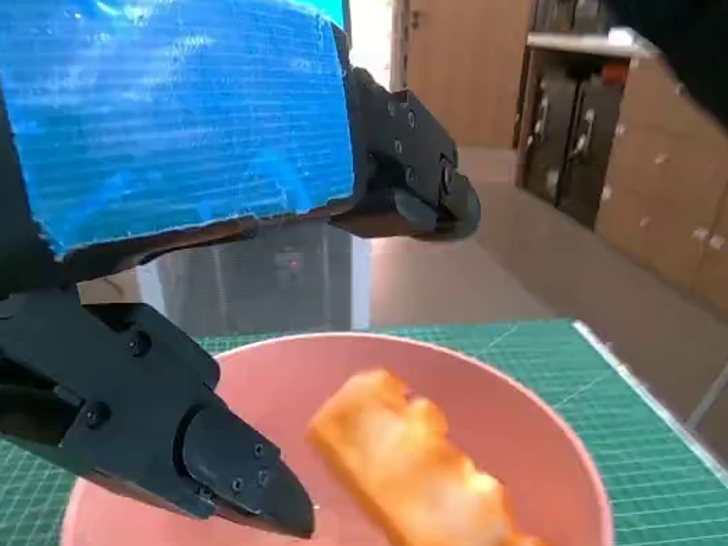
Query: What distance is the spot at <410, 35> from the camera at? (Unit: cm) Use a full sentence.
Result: Measured from the camera, the spot at <410, 35> is 346.4 centimetres away.
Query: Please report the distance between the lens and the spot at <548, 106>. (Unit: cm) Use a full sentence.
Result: The spot at <548, 106> sits 301.3 centimetres from the camera.
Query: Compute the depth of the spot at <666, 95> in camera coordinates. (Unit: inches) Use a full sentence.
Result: Looking through the camera, the spot at <666, 95> is about 83.8 inches away.
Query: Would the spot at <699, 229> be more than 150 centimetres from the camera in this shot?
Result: yep
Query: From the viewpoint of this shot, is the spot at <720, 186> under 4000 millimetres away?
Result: yep
